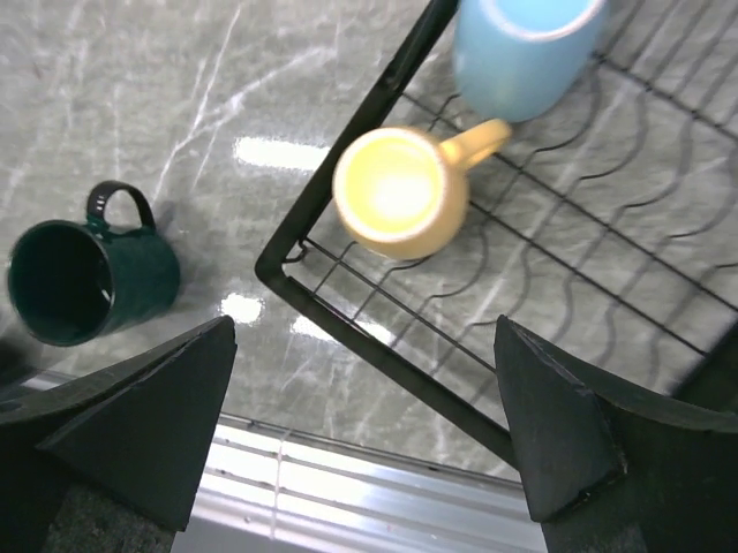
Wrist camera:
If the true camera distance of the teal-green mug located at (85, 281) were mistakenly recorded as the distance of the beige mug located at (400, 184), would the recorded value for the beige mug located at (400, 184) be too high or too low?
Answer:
Too high.
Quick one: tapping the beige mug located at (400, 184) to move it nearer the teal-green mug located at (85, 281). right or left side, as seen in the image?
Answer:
Right.
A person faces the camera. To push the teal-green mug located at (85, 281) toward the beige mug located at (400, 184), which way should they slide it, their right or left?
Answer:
Left.
